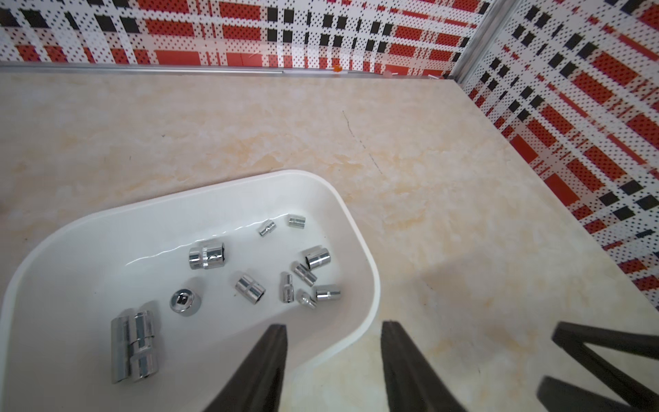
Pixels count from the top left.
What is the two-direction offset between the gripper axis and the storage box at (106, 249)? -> Move 19.6 centimeters left and 3.6 centimeters down.
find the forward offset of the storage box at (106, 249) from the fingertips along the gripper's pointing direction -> That'd be 9.9 centimeters.
